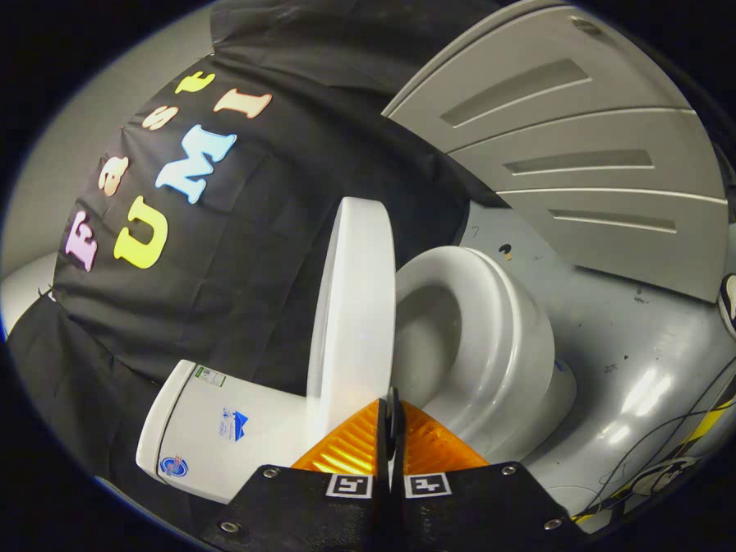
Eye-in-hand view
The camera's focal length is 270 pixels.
Please tell me the depth of the spot at pixel [230, 286] as seen from the camera. Roughly is fine.
=> About 1003 millimetres.
Tell me if the tank located at [214, 428] is beyond 800 millimetres from the camera. (Y/N)
=> N.
Looking at this photo, what's the depth of the spot at pixel [572, 126]? Roughly is fine.
=> About 155 millimetres.
How far back from the lens is the spot at pixel [334, 143]? Roughly is fine.
=> About 1020 millimetres.
Distance from camera to the spot at pixel [485, 471]: does it exceed 40 millimetres? (Y/N)
=> Y.
Under 500 millimetres from the camera, the spot at pixel [304, 227]? (Y/N)
=> N.
From the camera, how far is the spot at pixel [179, 205]? Roughly is fine.
=> About 923 millimetres.
How far does the spot at pixel [325, 140] lie from the point of view of this shot? Roughly is fine.
=> About 1011 millimetres.
